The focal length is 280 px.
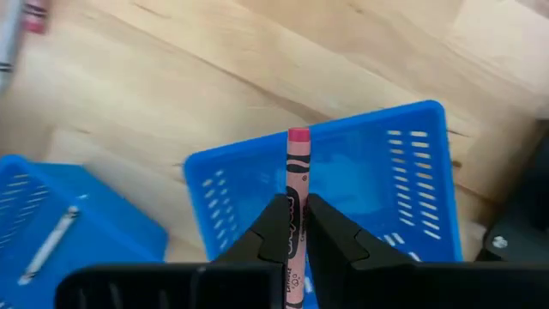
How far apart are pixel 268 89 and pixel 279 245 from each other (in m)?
0.154

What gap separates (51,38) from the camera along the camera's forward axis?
0.194 metres

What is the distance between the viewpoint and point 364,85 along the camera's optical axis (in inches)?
8.06

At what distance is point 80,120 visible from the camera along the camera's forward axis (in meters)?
0.202

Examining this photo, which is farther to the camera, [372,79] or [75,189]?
[372,79]

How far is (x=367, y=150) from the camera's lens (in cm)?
21.1

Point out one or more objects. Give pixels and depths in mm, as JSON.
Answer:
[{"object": "blue tray", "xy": [348, 189], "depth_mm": 214}, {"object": "single pink-tipped crayon", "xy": [297, 185], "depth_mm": 98}]

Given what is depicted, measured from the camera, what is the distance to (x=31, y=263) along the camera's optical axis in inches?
8.39

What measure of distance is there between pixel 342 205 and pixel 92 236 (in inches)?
7.69

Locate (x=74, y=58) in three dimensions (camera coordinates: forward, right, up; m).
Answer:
(0.196, -0.142, 0.069)

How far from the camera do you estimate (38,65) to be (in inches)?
7.73

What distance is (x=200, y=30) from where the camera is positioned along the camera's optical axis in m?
0.196

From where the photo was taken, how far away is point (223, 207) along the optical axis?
0.630ft

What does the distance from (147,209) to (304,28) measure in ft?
0.584

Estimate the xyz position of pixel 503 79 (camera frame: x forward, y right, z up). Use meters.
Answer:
(0.207, 0.172, 0.058)

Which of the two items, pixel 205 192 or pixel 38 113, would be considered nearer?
pixel 205 192

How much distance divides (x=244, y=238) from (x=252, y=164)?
141mm

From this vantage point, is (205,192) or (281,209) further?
(205,192)
